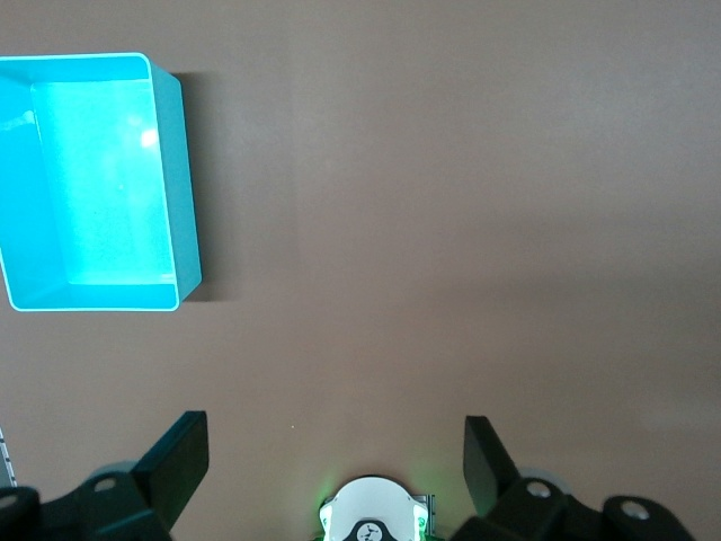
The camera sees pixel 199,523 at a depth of 79 cm.
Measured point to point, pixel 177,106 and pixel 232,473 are 60 cm apart.
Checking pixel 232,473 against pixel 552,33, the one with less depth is pixel 552,33.
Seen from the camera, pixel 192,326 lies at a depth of 70 cm.
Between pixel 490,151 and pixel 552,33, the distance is 17 cm.
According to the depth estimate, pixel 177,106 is 59 cm from the camera.
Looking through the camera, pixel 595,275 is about 65 cm away.
